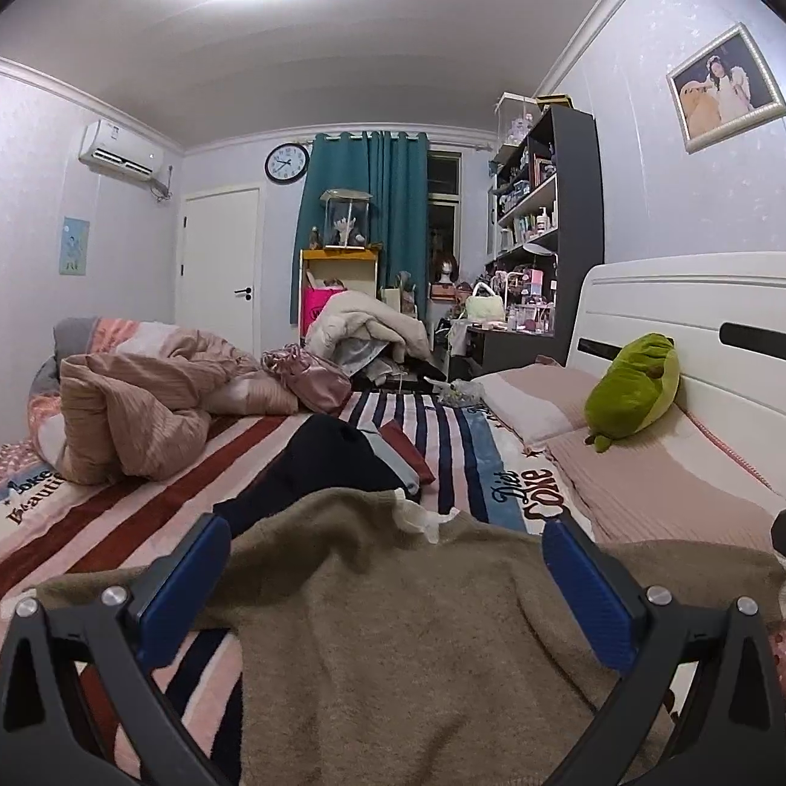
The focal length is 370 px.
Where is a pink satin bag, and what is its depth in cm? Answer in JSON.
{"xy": [311, 375], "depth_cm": 114.3}
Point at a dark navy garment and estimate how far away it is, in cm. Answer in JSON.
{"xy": [329, 460], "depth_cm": 53.0}
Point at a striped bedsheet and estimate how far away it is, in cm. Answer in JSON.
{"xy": [450, 448], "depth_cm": 97.8}
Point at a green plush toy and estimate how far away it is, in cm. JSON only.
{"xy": [637, 387], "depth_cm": 70.8}
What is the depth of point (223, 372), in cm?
101.1
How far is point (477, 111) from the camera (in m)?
2.206
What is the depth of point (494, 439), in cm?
104.1
